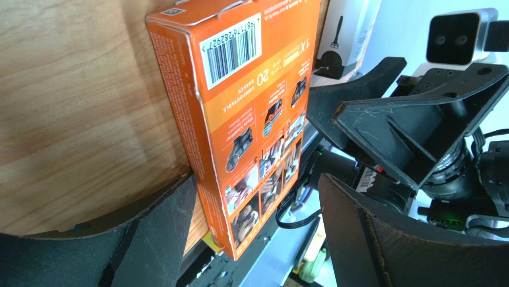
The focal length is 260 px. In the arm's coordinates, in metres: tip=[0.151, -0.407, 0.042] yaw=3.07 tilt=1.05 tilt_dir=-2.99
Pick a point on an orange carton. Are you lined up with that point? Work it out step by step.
Orange carton: at (234, 46)
Spot straight below the gripper: (245, 173)
Error right in the picture ≈ -0.006 m
Error up in the picture ≈ 0.076 m
Picture right, in the arm's axes = (cos(yaw), sin(yaw)) = (cos(3.07), sin(3.07)) = (-0.997, 0.072)
Picture up, in the arm's axes = (-sin(yaw), cos(yaw)) = (-0.072, -0.997)
Move = error right × picture right + error up × picture up = -0.006 × (-0.997, 0.072) + 0.076 × (-0.072, -0.997) = (0.001, -0.076) m
New position = tip + move = (0.151, -0.407) + (0.001, -0.076) = (0.152, -0.483) m
Distance to move = √(0.001² + (-0.076)²) = 0.076 m
Lined up (within 0.02 m)? 0.076 ≥ 0.02, so no
